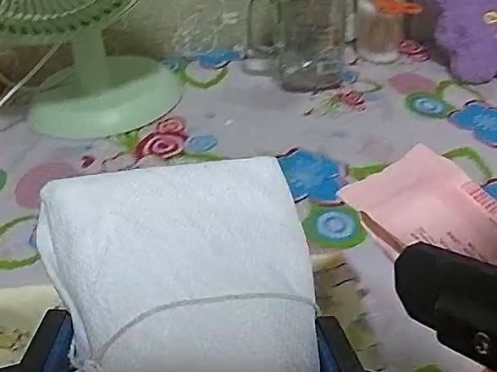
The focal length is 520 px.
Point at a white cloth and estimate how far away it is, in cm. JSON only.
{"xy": [179, 270], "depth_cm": 11.0}
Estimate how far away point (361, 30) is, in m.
0.589
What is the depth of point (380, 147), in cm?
44.5
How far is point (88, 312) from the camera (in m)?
0.103
